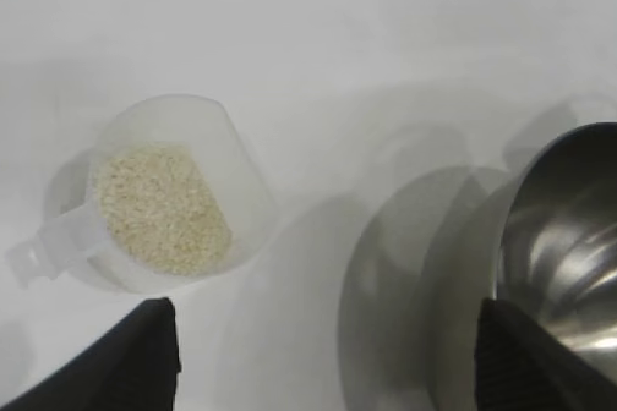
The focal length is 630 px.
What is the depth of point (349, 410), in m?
0.32
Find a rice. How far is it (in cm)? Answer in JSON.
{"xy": [163, 214], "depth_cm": 26.1}
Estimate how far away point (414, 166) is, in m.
0.38
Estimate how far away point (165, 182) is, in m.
0.27
